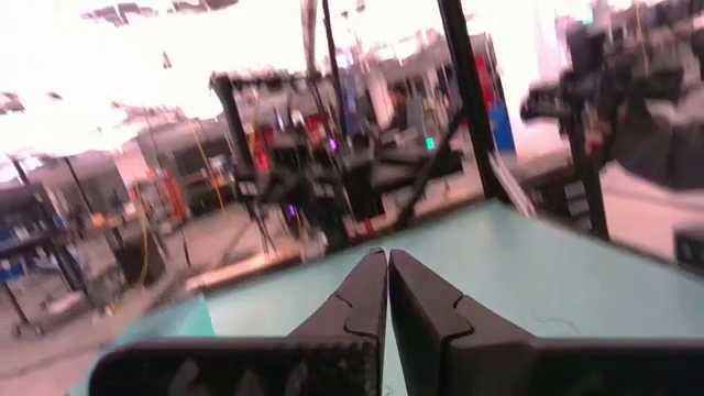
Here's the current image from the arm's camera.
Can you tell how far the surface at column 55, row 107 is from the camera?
About 11.3 feet
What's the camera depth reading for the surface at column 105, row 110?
About 11.9 feet
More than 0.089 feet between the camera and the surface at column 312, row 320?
Yep
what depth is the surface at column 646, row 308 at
About 1.2 feet
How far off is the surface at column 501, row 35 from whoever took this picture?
About 10.3 feet
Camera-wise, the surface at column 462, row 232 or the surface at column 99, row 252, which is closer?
The surface at column 462, row 232
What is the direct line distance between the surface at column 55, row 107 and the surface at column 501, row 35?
About 14.0 feet
